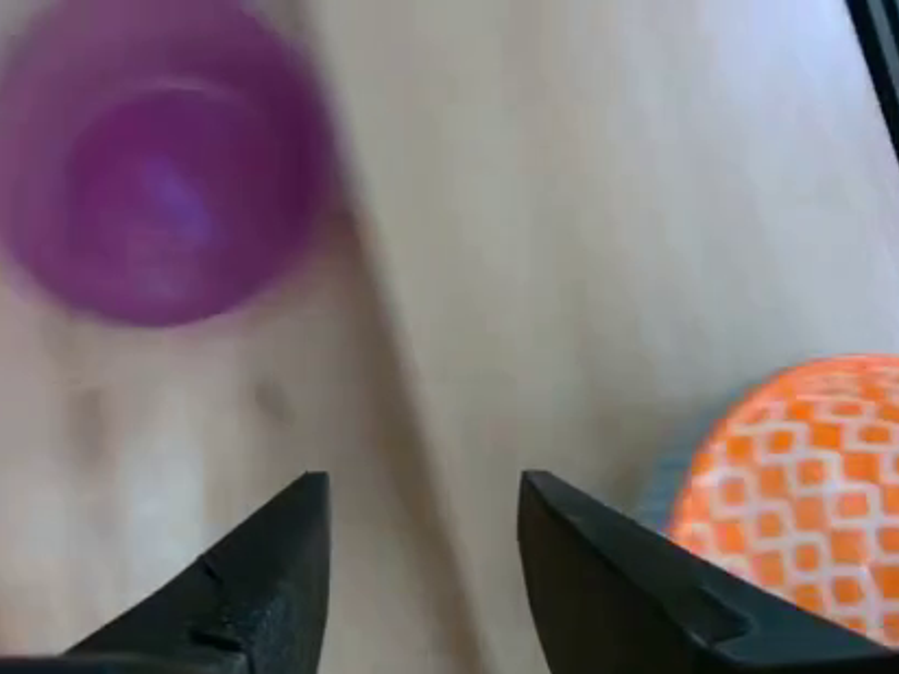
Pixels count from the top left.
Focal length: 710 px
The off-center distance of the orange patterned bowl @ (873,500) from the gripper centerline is 11.7 centimetres to the right.
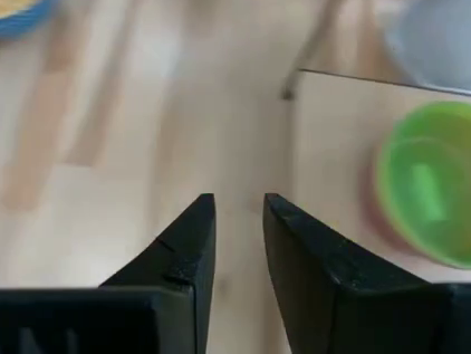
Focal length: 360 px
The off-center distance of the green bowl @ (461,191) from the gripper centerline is 17.7 centimetres to the right.
